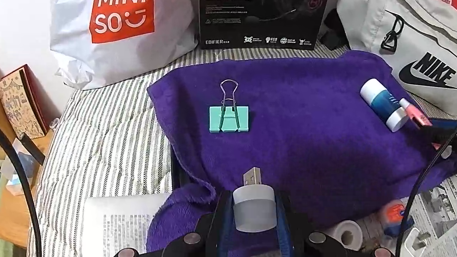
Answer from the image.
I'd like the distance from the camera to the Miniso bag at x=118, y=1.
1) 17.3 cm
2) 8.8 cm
1)
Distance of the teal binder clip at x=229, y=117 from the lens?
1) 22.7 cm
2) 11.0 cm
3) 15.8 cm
1)
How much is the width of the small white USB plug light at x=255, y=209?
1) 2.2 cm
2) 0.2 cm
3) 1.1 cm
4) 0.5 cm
1)
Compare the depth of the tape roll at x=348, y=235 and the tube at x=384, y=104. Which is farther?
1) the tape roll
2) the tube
2)
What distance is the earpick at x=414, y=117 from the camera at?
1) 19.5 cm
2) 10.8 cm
1)
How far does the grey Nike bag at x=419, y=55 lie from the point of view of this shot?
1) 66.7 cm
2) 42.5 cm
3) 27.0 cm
3)
